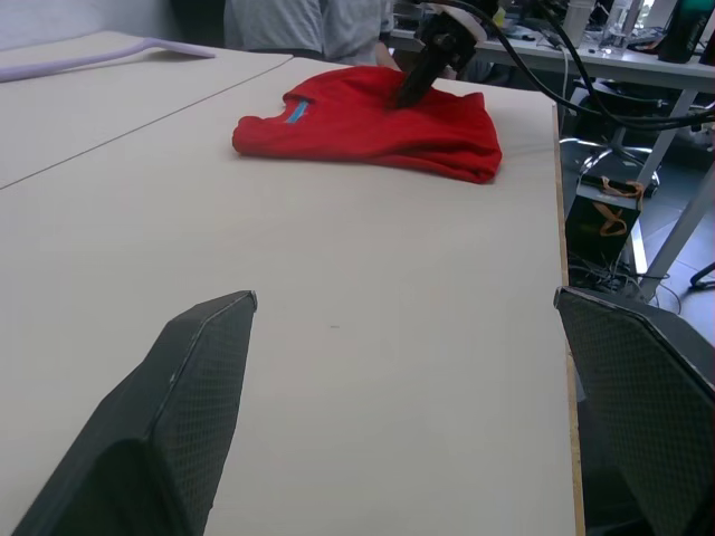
The estimated depth of pixel <203, 380> from the camera is 2.8 inches.
Along the camera's viewing axis, pixel <383, 104> is 19.2 inches out.
By my estimate, pixel <182, 389> is 2.5 inches from the camera.
The photo places pixel <608, 213> at a depth of 46.0 inches.
Looking through the camera, pixel <669, 239> is about 44.7 inches away.
Checking pixel <345, 335> against pixel <659, 270>, the farther from the camera turns out to be pixel <659, 270>.
